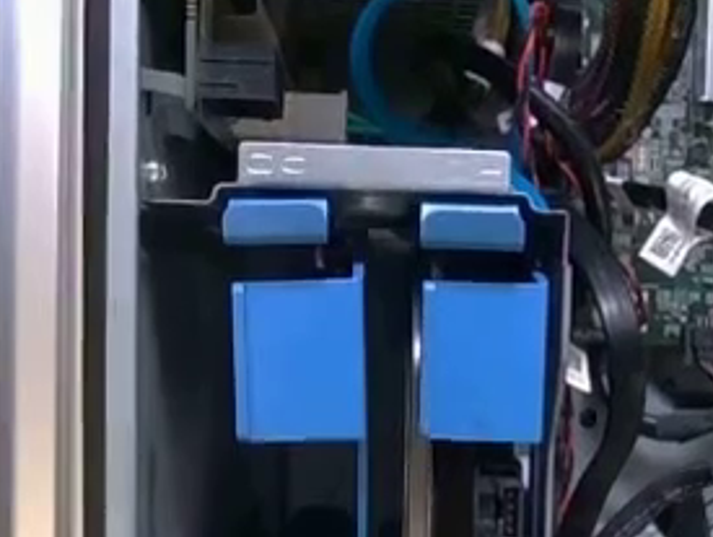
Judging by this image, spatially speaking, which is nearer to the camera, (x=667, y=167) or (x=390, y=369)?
(x=390, y=369)

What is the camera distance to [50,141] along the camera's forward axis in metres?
0.329

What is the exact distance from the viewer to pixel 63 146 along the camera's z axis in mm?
329

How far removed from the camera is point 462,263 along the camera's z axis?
6.72 inches

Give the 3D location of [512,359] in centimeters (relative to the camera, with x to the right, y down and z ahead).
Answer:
(2.6, 1.5, 16.6)

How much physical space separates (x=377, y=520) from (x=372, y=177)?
0.073 metres

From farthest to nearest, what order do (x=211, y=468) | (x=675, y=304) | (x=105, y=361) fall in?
(x=675, y=304)
(x=211, y=468)
(x=105, y=361)

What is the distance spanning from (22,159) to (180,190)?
0.156 metres

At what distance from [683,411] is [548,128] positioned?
4.48 inches

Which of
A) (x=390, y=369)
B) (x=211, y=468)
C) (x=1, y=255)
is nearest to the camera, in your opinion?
(x=390, y=369)

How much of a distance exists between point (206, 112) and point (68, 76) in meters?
0.156

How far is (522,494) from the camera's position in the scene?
0.171 m

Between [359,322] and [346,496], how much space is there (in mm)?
160

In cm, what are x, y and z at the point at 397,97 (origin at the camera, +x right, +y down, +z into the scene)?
(1.0, -3.9, 24.3)

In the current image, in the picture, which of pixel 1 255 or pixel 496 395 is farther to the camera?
pixel 1 255

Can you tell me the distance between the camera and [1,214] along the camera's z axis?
32.7 cm

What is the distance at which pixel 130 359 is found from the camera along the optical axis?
155 mm

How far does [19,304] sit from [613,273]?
199 millimetres

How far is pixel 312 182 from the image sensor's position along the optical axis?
0.168 m

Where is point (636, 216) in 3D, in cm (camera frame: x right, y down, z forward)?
(7.7, -1.4, 28.0)

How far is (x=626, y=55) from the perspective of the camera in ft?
0.777

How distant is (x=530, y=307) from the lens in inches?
6.55

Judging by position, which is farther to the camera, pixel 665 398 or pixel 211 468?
pixel 665 398
